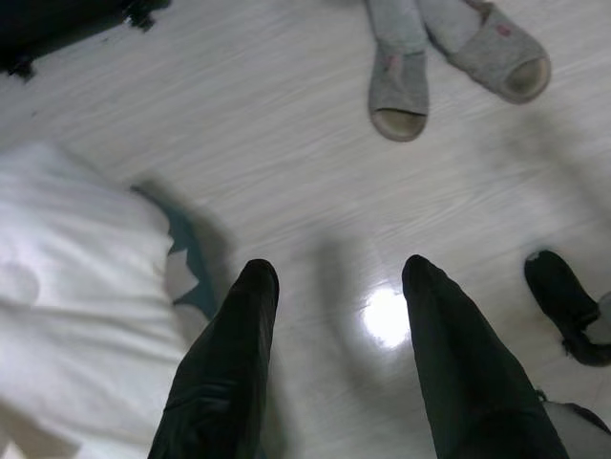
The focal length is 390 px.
Question: How far off is the spot at pixel (349, 281) from whoever took this picture?
Answer: around 67.2 cm

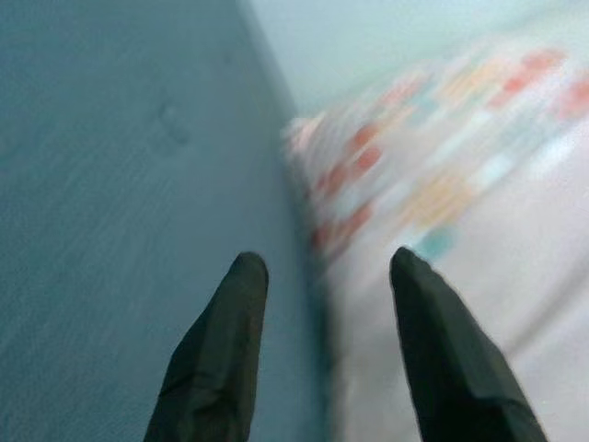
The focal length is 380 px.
Question: How far off is the teal padded headboard at (111, 203) from whoever took this picture?
Answer: around 14.3 cm

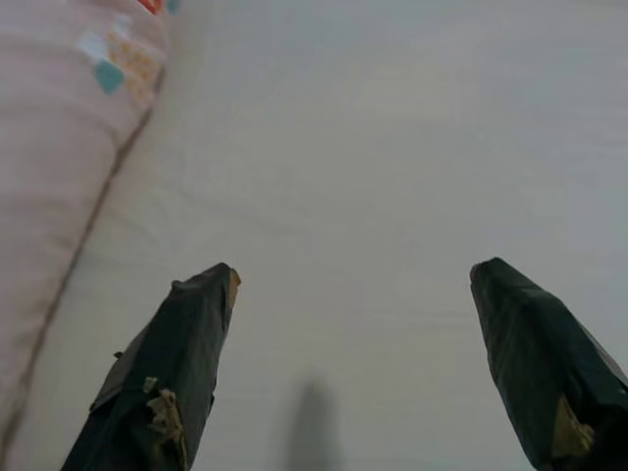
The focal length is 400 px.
Question: How far off is the spot at pixel (537, 307) from whoever took this picture?
Answer: around 7.8 cm

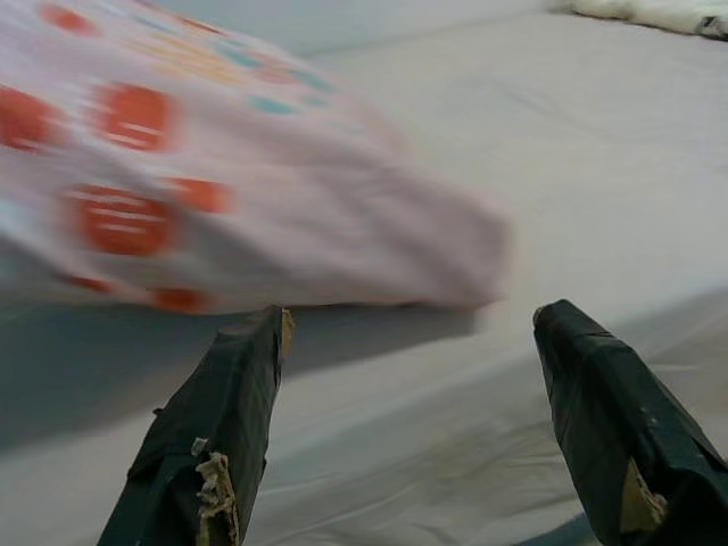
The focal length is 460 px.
Question: How far off is the pillow at (229, 193) from whoever took this picture?
Answer: around 19.9 cm

